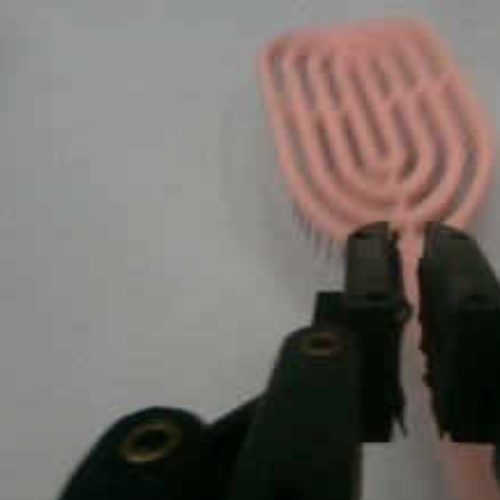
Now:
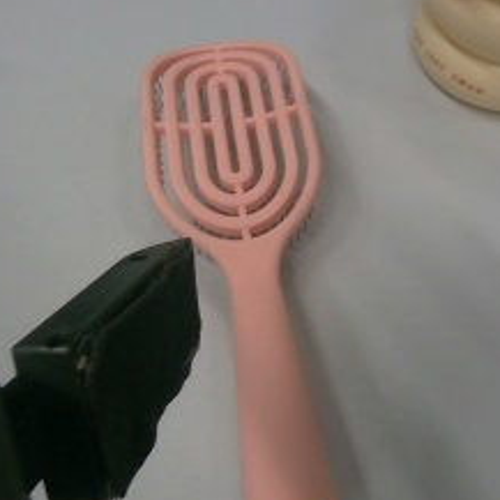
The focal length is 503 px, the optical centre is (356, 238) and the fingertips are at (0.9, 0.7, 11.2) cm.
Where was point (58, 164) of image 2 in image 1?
[152, 176]
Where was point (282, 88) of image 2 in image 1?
[424, 64]
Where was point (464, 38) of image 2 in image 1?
out of view
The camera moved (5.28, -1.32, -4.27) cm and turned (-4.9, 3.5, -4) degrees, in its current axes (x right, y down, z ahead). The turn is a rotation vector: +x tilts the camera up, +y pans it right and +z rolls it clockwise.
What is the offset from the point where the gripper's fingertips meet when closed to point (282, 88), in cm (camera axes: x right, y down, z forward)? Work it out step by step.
Same point in image 1: (424, 64)
Lens distortion: small
With the camera's turn undone = (424, 64) rotated by (4.9, -3.5, 4) degrees = (408, 20)
Disparity in x = 408 - 282 = 126 px
Pixels from centre = 408 - 356 = 52 px
Depth = (focal length * move right - pixels from centre * move ahead) / disparity = (503 * 5.28 - 52 * (-4.27)) / 126 = (2655.84 - (-222.04)) / 126 = 2877.88 / 126 = 22.8 cm
Right of the camera = (x - centre x) * depth / focal length = (282 - 356) * 22.8 / 503 = -3.4 cm
Down from the camera = (y - centre y) * depth / focal length = (88 - 238) * 22.8 / 503 = -6.8 cm
From the fingertips = (right, down, depth) - fingertips = (-3.4, -6.8, 22.8) - (0.9, 0.7, 11.2) = (-4.3, -7.5, 11.6) cm
Is that point where the fingertips would close? no
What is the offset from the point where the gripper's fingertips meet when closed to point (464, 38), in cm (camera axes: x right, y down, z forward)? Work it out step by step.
Same point in image 1: out of view, so can't triangulate
Depth ~ 23.1 cm
Right of the camera = (x - centre x) * depth / focal length = (464 - 356) * 23.1 / 503 = 5.0 cm
Down from the camera = (y - centre y) * depth / focal length = (38 - 238) * 23.1 / 503 = -9.2 cm
From the fingertips = (right, down, depth) - fingertips = (5.0, -9.2, 23.1) - (0.9, 0.7, 11.2) = (4.1, -9.9, 11.9) cm
Is that point where the fingertips would close? no
